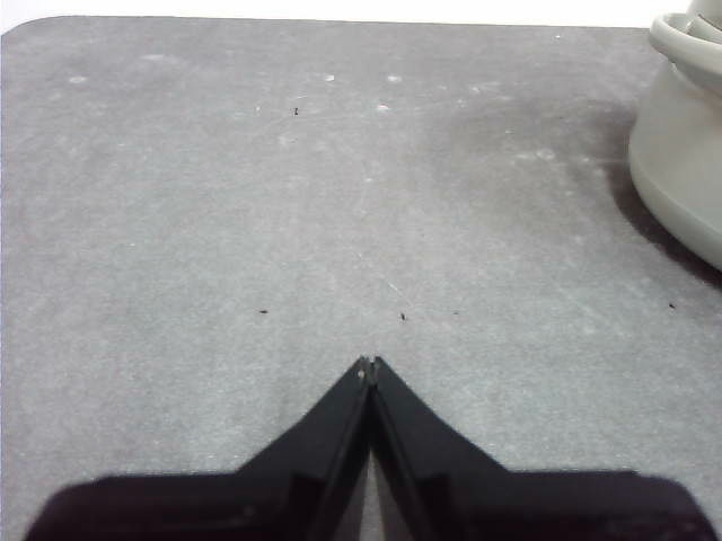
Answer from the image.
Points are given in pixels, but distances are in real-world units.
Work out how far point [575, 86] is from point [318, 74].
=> 25.8 cm
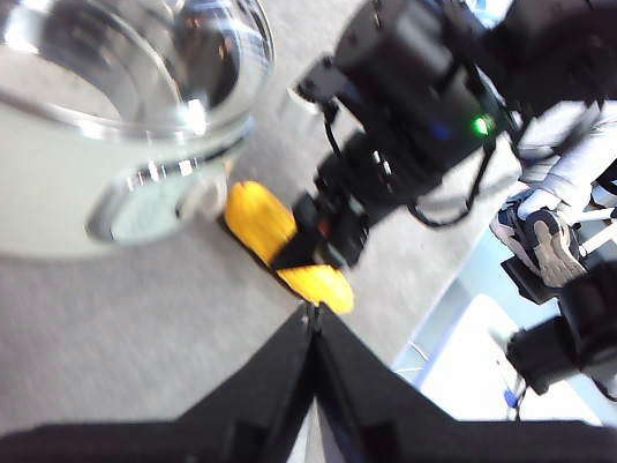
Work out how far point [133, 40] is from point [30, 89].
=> 8.2 cm
